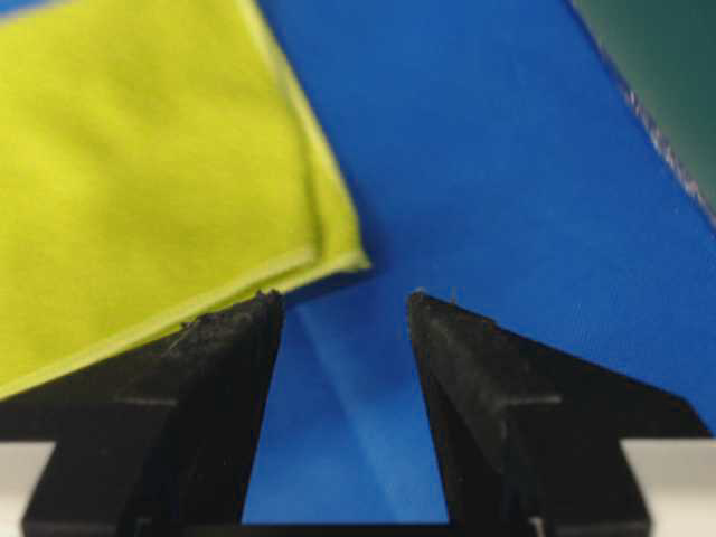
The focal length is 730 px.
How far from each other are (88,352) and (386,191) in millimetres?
127

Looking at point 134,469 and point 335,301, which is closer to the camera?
point 134,469

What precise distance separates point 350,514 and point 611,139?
0.584 ft

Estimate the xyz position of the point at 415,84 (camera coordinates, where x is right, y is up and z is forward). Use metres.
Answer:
(0.026, 0.082, 0.306)

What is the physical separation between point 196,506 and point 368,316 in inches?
6.50

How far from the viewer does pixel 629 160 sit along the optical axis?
0.950 ft

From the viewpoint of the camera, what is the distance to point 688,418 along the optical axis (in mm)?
83

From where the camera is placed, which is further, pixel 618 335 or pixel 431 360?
pixel 618 335

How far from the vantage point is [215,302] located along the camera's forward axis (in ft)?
0.885

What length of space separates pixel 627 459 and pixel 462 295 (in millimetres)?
196

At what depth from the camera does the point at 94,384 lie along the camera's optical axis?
0.090 metres

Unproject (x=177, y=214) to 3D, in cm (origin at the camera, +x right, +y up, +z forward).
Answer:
(-6.8, 2.5, 28.2)

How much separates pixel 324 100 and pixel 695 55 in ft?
0.524

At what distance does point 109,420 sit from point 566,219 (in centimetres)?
23.4

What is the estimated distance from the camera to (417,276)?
0.276 m

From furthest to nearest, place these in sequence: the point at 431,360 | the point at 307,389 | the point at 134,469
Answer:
the point at 307,389, the point at 431,360, the point at 134,469

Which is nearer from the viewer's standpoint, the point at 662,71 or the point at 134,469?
the point at 134,469

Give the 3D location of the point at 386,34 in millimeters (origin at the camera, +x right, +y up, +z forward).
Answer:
(14, 106, 315)

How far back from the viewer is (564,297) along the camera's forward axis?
0.273 m

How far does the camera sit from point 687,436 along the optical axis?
8.0 cm

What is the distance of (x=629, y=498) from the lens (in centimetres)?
7.8

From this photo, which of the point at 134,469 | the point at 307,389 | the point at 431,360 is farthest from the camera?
the point at 307,389

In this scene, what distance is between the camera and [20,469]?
0.076 metres
